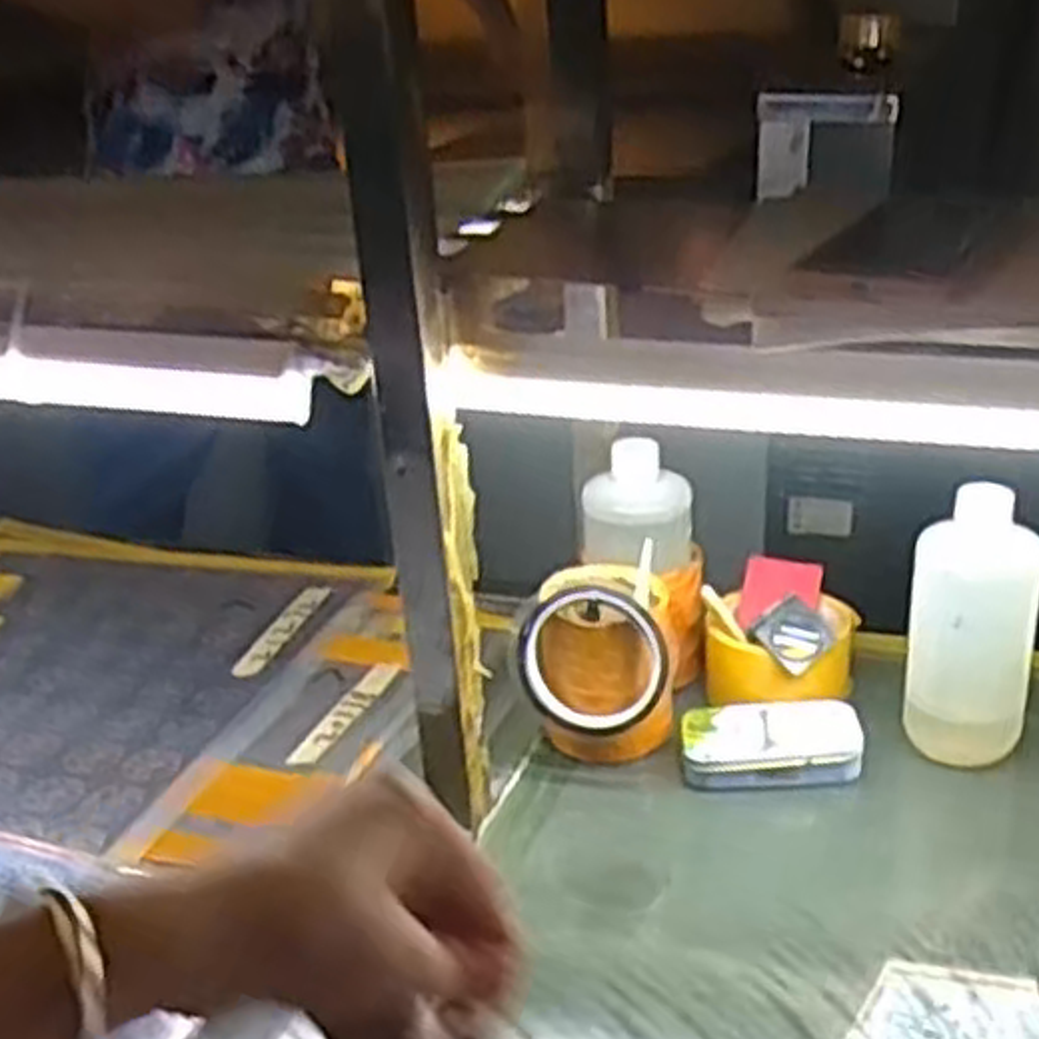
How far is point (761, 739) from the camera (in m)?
0.80
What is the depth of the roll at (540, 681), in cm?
80.0
